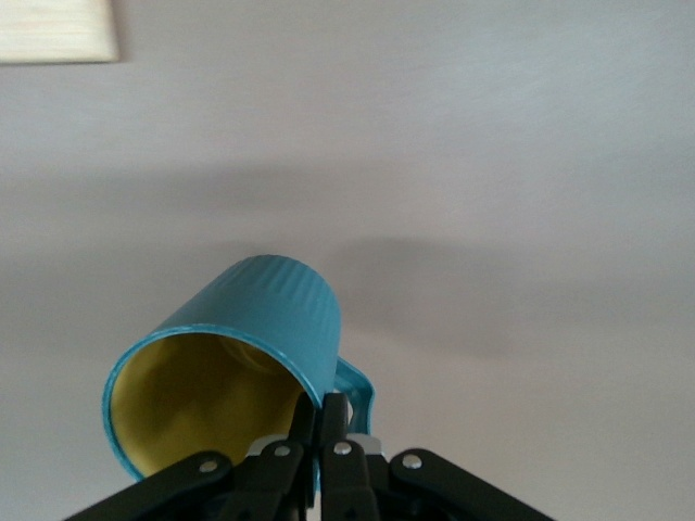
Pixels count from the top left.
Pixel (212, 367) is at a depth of 212 millimeters.
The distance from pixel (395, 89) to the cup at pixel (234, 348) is 188 millimeters.
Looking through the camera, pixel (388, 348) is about 321 millimeters away.
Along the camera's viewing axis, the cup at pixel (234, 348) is 229 millimeters out.
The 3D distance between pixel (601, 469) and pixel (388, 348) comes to 204 millimeters.
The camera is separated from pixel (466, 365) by 321 millimeters.
